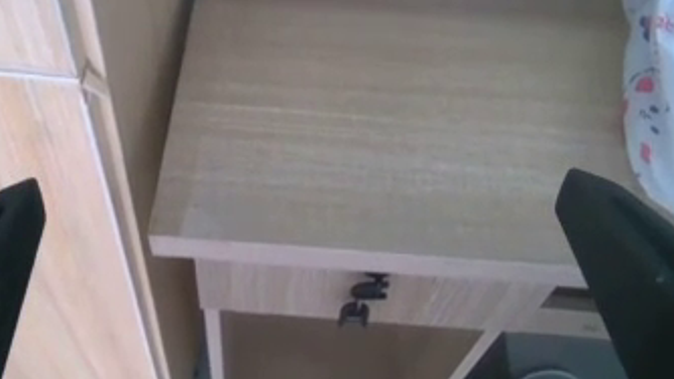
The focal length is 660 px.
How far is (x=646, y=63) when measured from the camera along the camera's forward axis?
1.869 feet

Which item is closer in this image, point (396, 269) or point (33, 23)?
point (33, 23)

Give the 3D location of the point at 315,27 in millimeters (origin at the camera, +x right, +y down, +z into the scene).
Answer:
(-22, -147, 626)

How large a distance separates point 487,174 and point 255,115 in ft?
0.618

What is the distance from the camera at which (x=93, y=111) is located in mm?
439

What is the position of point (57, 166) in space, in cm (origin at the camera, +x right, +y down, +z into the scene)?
(-20.7, -1.7, 47.5)

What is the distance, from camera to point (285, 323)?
106.9 cm

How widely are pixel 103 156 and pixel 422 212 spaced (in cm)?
23.9

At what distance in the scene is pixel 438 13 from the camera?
0.662 meters

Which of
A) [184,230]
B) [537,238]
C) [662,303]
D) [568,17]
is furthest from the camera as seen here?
[568,17]

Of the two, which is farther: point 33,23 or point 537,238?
point 537,238

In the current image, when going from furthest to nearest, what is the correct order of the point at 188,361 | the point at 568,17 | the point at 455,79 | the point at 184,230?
the point at 188,361, the point at 568,17, the point at 455,79, the point at 184,230

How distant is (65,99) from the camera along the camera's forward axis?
420 mm

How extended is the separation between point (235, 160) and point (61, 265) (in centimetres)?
21.3

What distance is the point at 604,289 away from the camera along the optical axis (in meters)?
0.124

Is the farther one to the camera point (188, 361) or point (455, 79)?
point (188, 361)

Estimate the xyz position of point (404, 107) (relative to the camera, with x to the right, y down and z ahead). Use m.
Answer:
(0.053, -0.067, 0.579)

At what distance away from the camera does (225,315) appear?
68.1 cm

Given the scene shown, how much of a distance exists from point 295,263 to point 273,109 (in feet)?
0.447

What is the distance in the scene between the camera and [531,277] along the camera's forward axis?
0.513m

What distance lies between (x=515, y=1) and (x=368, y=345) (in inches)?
23.42

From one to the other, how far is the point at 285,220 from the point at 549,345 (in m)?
0.915

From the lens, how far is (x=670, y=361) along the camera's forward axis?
10.4 cm
